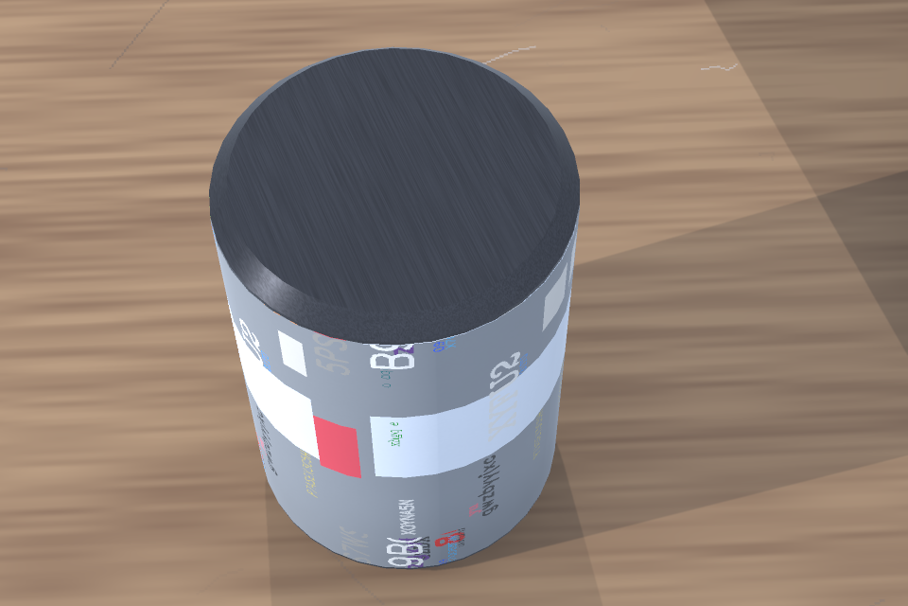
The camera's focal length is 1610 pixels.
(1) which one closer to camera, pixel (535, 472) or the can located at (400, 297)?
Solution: The can located at (400, 297)
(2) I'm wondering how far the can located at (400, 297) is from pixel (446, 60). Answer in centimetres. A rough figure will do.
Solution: 6 centimeters
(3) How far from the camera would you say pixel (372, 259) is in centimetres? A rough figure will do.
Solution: 31 centimeters
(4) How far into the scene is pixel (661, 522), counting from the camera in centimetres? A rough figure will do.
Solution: 40 centimeters
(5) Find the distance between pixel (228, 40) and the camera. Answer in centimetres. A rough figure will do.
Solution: 49 centimeters
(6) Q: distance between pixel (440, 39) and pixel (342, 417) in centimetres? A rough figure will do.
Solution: 19 centimeters
